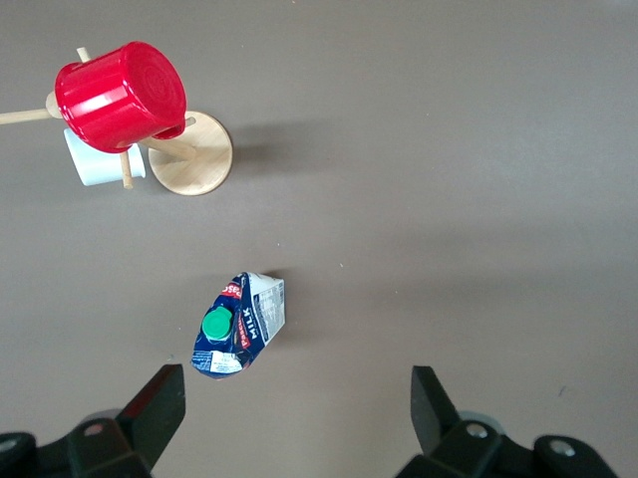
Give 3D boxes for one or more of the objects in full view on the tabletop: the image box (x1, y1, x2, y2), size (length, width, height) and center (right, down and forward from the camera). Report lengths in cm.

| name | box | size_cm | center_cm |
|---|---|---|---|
| blue milk carton | [191, 272, 285, 378] | [9.5, 7.5, 20.3] | [-8.6, 9.3, 50.2] |

